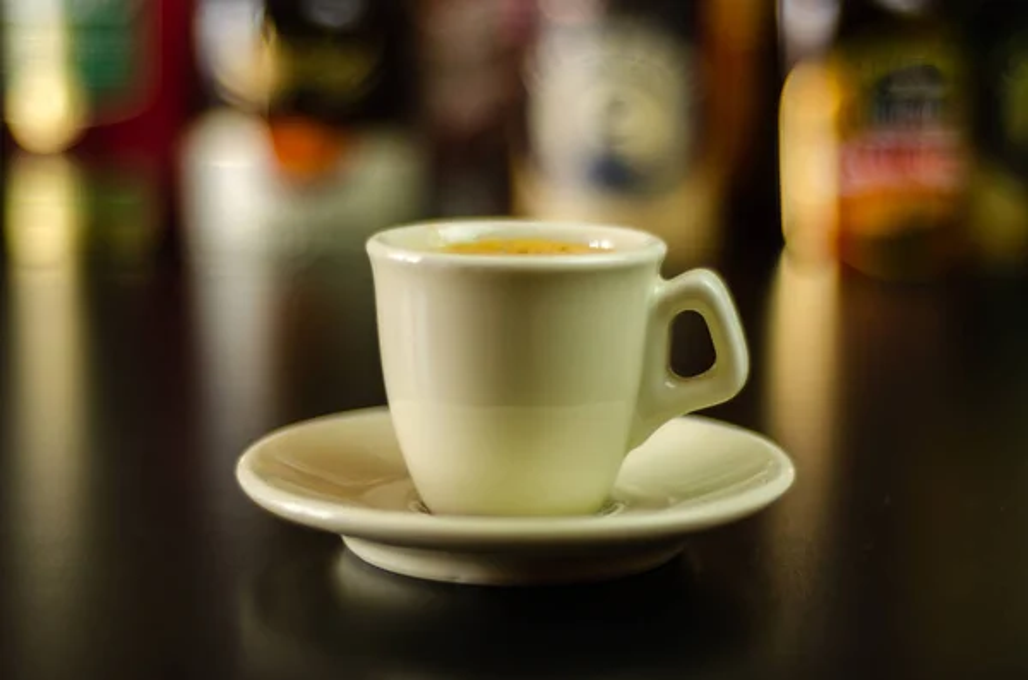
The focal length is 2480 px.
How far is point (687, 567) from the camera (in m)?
0.54
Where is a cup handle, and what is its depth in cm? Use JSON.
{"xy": [657, 360], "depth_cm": 55.9}
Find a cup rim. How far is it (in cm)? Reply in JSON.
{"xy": [543, 262], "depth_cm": 52.8}
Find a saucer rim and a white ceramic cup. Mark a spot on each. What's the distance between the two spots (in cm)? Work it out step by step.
Saucer rim: at (502, 524), depth ≈ 49.7 cm
White ceramic cup: at (535, 360), depth ≈ 53.6 cm
Difference across the image ≈ 3.3 cm
Depth difference = 53.6 - 49.7 = 3.9 cm
Distance = √(difference across the image² + depth difference²) = √(3.3² + 3.9²) = 5.1 cm
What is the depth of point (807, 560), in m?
0.56
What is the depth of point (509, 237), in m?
0.58
